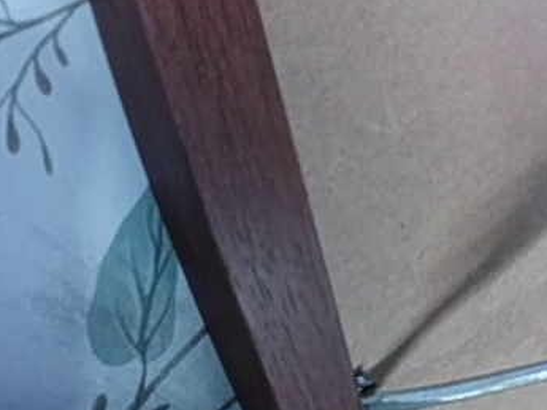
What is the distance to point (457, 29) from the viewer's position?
0.101m

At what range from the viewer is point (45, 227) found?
6.7 cm

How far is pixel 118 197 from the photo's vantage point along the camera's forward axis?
0.072 m

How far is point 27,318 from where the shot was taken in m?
0.067

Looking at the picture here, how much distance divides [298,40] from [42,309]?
0.175ft

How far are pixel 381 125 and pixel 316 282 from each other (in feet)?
0.106

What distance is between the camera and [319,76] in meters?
0.083

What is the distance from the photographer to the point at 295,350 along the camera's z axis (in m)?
0.076

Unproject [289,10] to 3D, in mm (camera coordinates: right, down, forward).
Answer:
(2, -29, 77)

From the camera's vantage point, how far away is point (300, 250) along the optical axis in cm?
7.3

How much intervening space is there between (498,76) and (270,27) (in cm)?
6.2

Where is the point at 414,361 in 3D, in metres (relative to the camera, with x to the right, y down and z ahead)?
(0.030, 0.034, 0.111)

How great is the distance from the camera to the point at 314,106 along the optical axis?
0.273ft

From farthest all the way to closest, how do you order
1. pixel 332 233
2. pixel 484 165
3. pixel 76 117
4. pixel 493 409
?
pixel 493 409, pixel 484 165, pixel 332 233, pixel 76 117

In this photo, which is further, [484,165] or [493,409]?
[493,409]

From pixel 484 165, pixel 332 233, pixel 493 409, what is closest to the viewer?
pixel 332 233

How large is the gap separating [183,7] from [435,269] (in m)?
0.076

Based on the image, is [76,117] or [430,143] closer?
[76,117]

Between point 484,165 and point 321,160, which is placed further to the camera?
point 484,165

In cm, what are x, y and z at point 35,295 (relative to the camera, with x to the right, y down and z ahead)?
(-3.2, 1.2, 6.7)

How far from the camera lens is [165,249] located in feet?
0.254

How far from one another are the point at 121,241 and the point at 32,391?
0.025 meters
